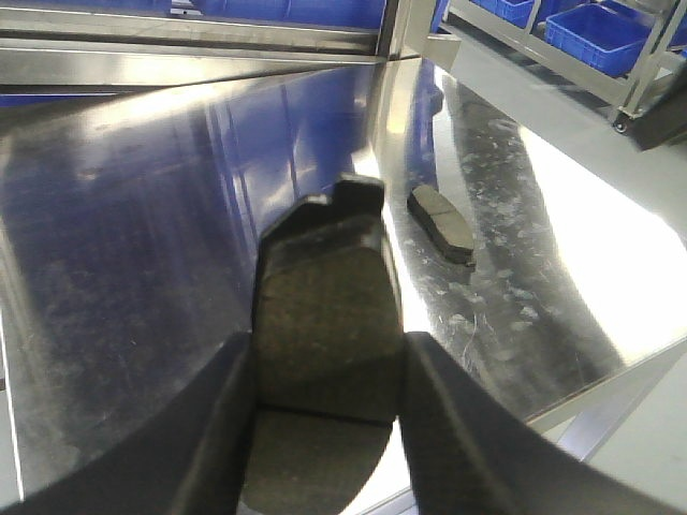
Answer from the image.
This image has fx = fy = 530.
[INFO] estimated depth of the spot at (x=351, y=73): 77.0 centimeters
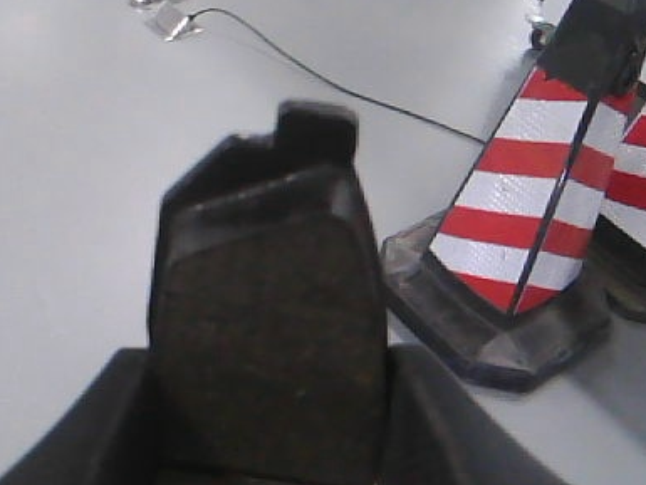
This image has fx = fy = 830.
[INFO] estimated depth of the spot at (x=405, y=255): 156.5 centimeters
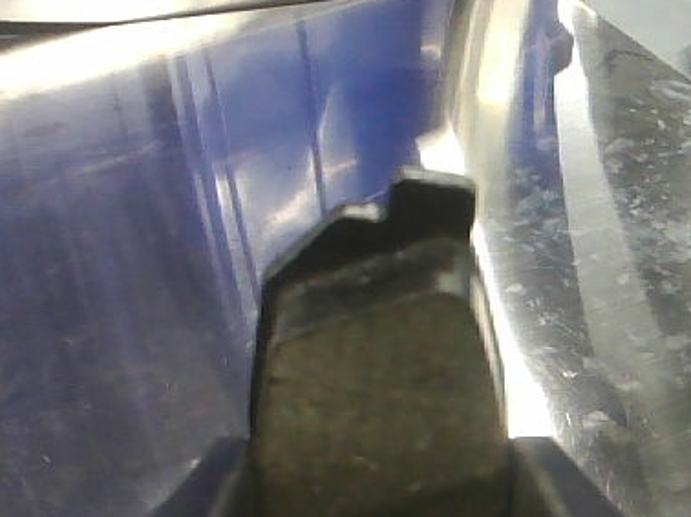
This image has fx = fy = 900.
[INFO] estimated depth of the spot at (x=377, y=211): 10.9 centimeters
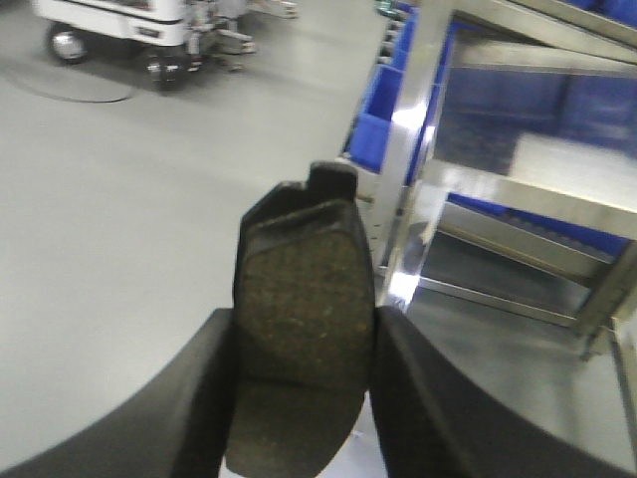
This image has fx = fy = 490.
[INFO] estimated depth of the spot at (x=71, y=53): 230.9 centimeters
